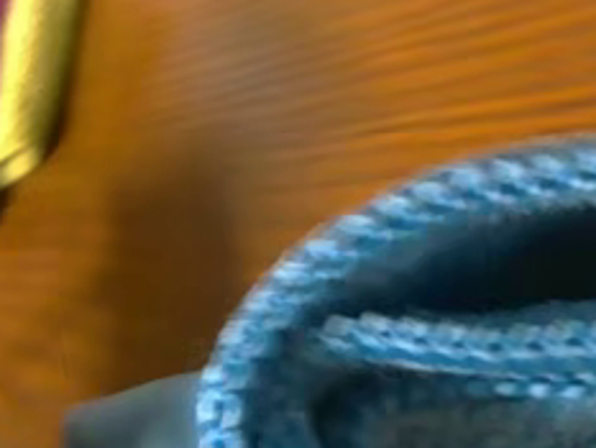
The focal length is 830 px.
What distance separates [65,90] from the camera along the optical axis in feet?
1.29

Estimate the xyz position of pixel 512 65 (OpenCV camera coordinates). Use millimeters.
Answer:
(55, -41, 215)

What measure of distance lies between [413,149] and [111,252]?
144 mm

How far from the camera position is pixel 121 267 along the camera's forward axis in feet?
1.03

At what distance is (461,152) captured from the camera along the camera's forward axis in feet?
0.71

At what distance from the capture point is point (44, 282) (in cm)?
35.3

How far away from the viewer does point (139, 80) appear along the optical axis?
34.8 cm

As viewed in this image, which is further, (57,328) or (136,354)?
(57,328)

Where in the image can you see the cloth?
[512, 341]

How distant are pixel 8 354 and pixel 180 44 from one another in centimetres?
15.1

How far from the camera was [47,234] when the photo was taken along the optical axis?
36.4cm

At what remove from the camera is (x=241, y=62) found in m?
0.30

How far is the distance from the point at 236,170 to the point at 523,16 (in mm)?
109

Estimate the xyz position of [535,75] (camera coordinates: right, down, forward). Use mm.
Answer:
(59, -37, 209)

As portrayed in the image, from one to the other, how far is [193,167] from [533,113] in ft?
0.44

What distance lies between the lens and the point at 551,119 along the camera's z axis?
20.2cm
